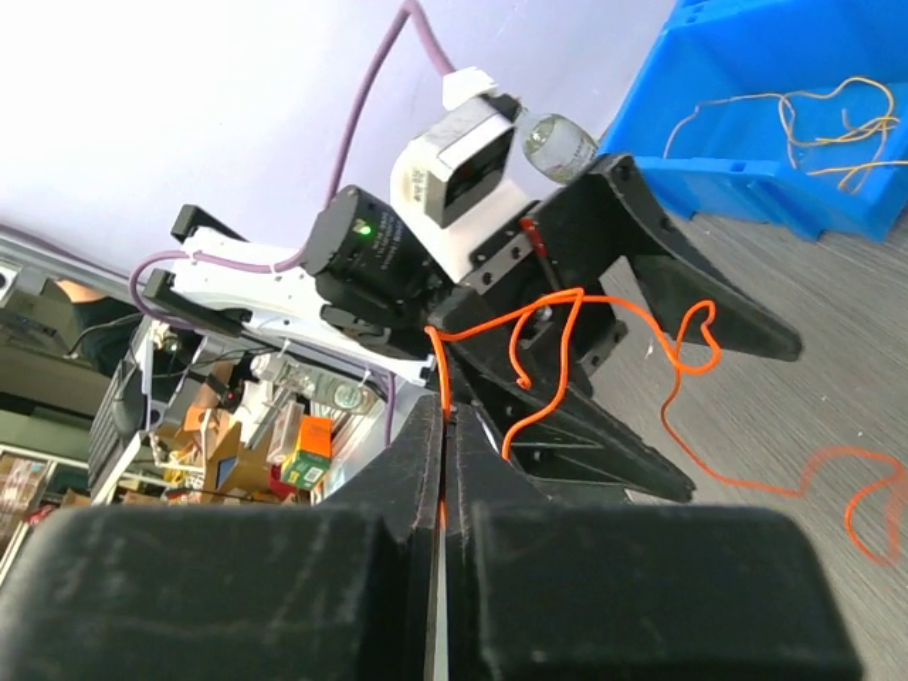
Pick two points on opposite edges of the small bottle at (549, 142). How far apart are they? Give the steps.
Real size ≈ 6.3 cm
Endpoints: (530, 162), (572, 120)
Size in the image = √((572 - 530)² + (162 - 120)²) = 59 px
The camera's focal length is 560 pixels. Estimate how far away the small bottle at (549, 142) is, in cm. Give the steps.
Depth = focal length × real size / size in the image = 560 × 6.3 / 59 = 59.8 cm
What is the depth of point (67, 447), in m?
4.076
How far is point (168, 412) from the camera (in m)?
0.883
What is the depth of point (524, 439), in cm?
25.5
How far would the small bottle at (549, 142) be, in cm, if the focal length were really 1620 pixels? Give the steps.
Depth = focal length × real size / size in the image = 1620 × 6.3 / 59 = 173.0 cm
